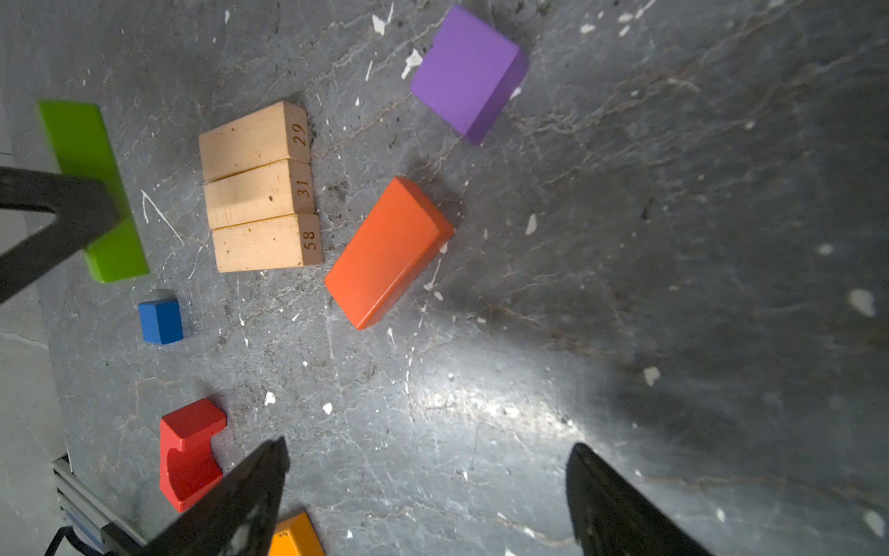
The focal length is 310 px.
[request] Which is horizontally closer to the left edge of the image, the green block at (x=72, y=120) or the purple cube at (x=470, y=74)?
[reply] the green block
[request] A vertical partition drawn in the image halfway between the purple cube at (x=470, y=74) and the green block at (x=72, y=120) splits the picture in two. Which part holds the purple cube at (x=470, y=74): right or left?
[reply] right
